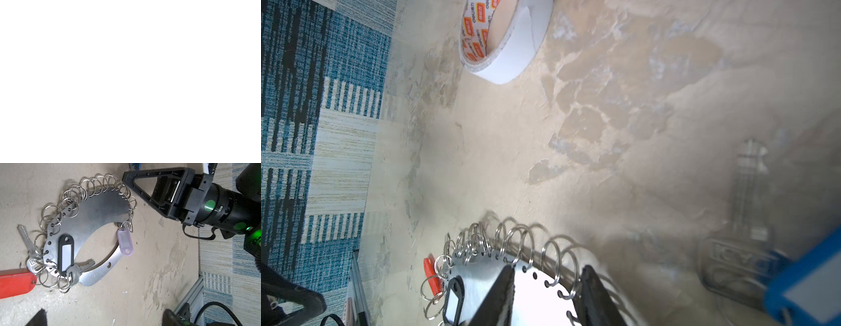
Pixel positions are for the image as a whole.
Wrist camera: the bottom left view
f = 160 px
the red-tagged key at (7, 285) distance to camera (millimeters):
141
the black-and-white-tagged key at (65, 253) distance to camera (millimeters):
187
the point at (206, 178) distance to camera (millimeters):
205
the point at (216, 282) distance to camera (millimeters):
748
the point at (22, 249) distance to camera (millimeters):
151
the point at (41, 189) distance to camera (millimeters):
158
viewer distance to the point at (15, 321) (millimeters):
153
